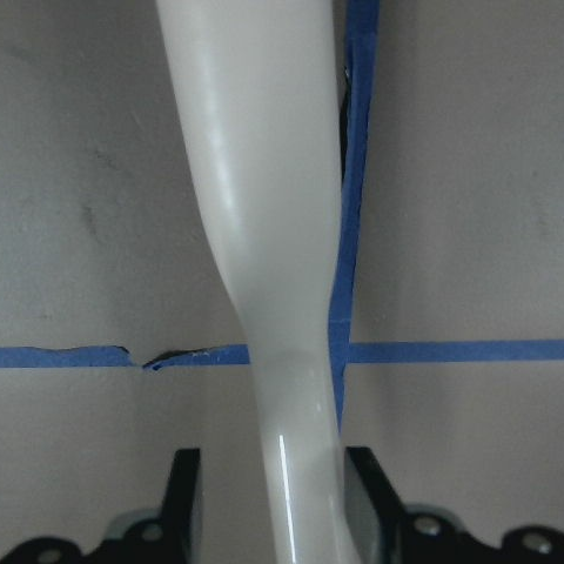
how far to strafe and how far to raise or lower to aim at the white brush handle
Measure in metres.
Left by 0.008 m, then up by 0.112 m.

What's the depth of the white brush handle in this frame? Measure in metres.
About 0.123 m.

